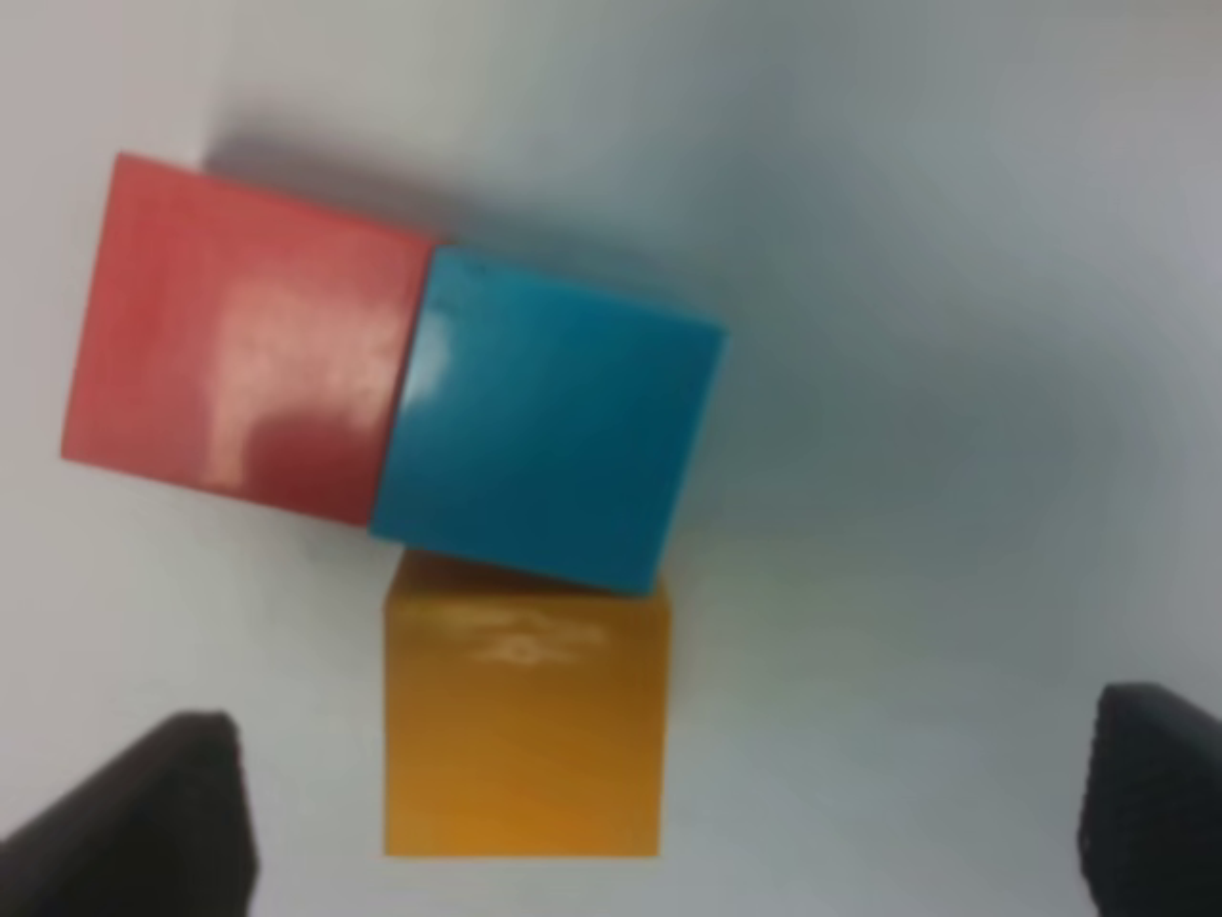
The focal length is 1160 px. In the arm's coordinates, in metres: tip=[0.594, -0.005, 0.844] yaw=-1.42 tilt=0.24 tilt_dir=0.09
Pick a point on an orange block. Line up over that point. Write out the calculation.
Orange block: at (524, 679)
Where the gripper would land: (617, 627)
Error right in the image ≈ -0.013 m
Error up in the image ≈ -0.007 m
Image right, in the arm's axes = (cos(yaw), sin(yaw)) = (cos(-1.42), sin(-1.42)) = (0.150, -0.989)
Image up, in the arm's axes = (-sin(yaw), cos(yaw)) = (0.989, 0.150)
Move = error right · image right + error up · image up = -0.013 · (0.150, -0.989) + (-0.007) · (0.989, 0.150) = (-0.009, 0.012) m
New position = tip + move = (0.594, -0.005) + (-0.009, 0.012) = (0.585, 0.007) m
Length of the move = √((-0.009)² + 0.012²) = 0.015 m
Lined up already (within 0.02 m)? 0.015 < 0.02, so yes
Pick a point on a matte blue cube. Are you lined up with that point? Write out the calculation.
Matte blue cube: at (554, 396)
Where the gripper would land: (617, 627)
Error right in the image ≈ -0.009 m
Error up in the image ≈ 0.033 m
Image right, in the arm's axes = (cos(yaw), sin(yaw)) = (cos(-1.42), sin(-1.42)) = (0.150, -0.989)
Image up, in the arm's axes = (-sin(yaw), cos(yaw)) = (0.989, 0.150)
Move = error right · image right + error up · image up = -0.009 · (0.150, -0.989) + 0.033 · (0.989, 0.150) = (0.031, 0.014) m
New position = tip + move = (0.594, -0.005) + (0.031, 0.014) = (0.625, 0.009) m
Length of the move = √(0.031² + 0.014²) = 0.034 m
Lined up (within 0.02 m)? 0.034 ≥ 0.02, so no
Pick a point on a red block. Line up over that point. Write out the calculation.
Red block: at (252, 316)
Where the gripper would land: (617, 627)
Error right in the image ≈ -0.047 m
Error up in the image ≈ 0.043 m
Image right, in the arm's axes = (cos(yaw), sin(yaw)) = (cos(-1.42), sin(-1.42)) = (0.150, -0.989)
Image up, in the arm's axes = (-sin(yaw), cos(yaw)) = (0.989, 0.150)
Move = error right · image right + error up · image up = -0.047 · (0.150, -0.989) + 0.043 · (0.989, 0.150) = (0.035, 0.053) m
New position = tip + move = (0.594, -0.005) + (0.035, 0.053) = (0.629, 0.048) m
Length of the move = √(0.035² + 0.053²) = 0.064 m
Lined up already (within 0.02 m)? 0.064 ≥ 0.02, so no
